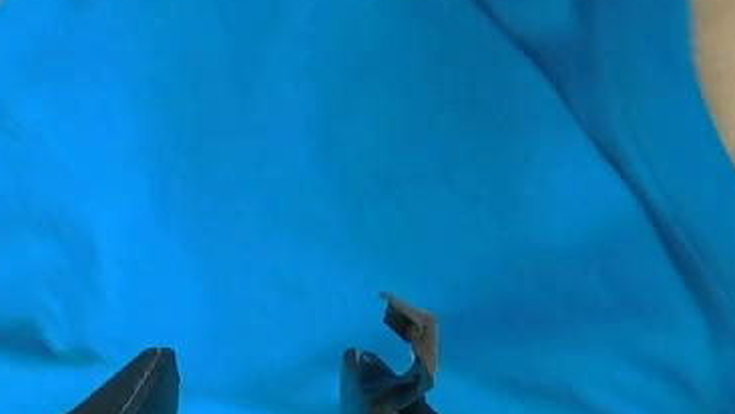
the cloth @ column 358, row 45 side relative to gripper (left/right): Right
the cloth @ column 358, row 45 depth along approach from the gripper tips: 9.0 cm
